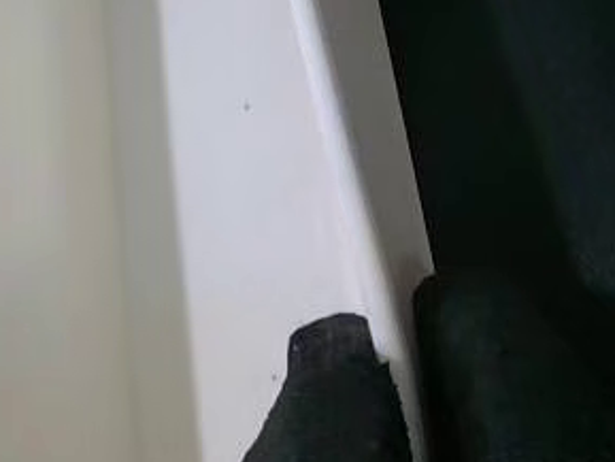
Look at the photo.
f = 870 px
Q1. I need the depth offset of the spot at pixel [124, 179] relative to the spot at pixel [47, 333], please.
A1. 2.9 centimetres

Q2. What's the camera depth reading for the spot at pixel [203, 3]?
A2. 18.1 centimetres

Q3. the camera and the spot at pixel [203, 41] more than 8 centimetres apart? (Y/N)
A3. Y

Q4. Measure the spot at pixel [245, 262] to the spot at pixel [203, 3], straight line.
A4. 6.0 centimetres

